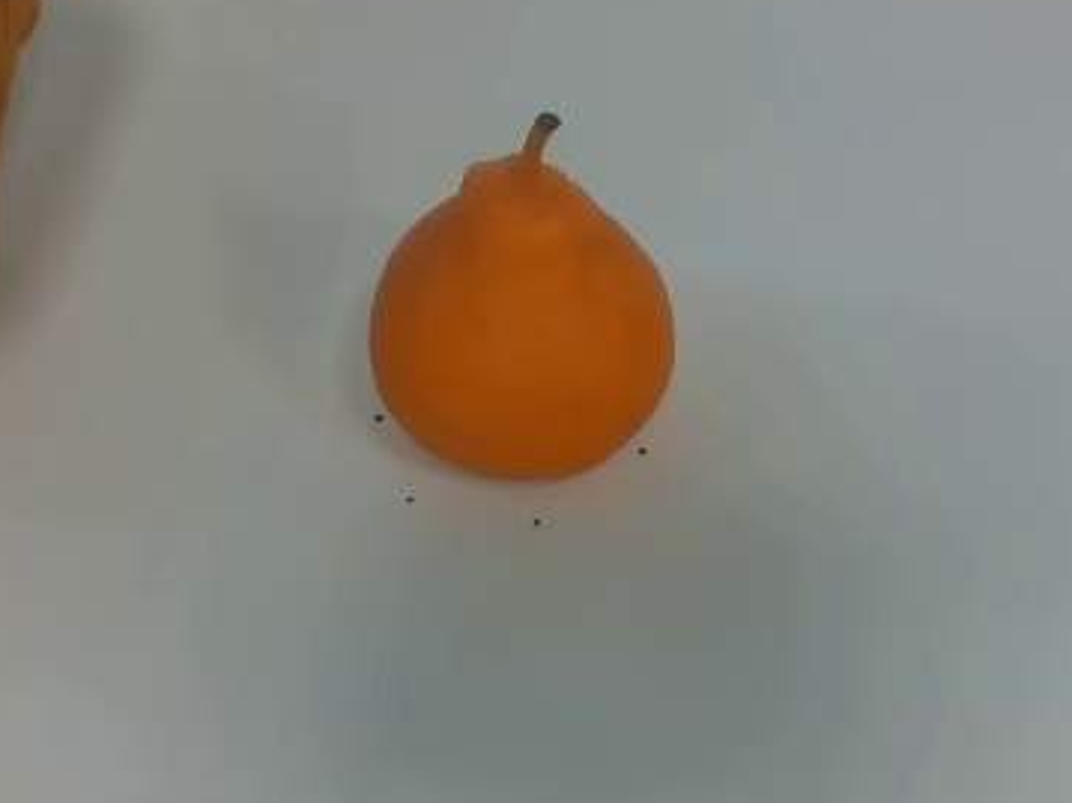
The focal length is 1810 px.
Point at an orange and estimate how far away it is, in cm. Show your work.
Position in the image: (527, 323)
Edge pixels: (381, 419), (644, 249)
Size in pixels = √((644 − 381)² + (419 − 249)²) = 313 px
True size ≈ 8.5 cm
Depth = focal length × true size ÷ size in pixels = 1810 × 8.5 ÷ 313 = 49.2 cm
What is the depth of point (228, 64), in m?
0.63
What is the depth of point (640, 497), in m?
0.50
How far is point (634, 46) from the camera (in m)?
0.63
